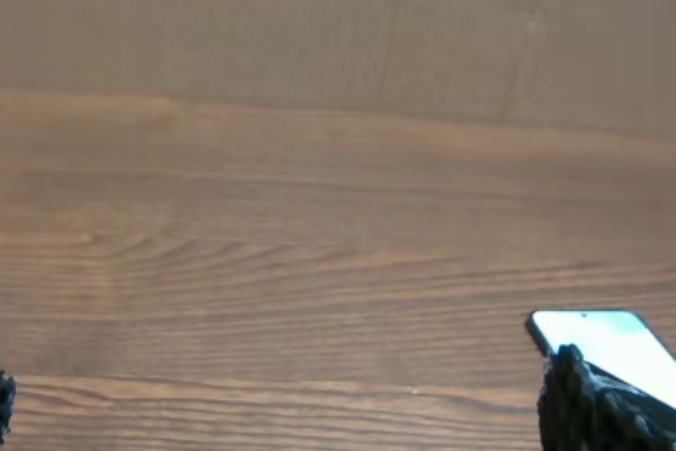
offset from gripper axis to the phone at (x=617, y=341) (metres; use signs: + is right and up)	[+0.203, -0.165]
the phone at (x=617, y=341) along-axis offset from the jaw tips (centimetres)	19.5
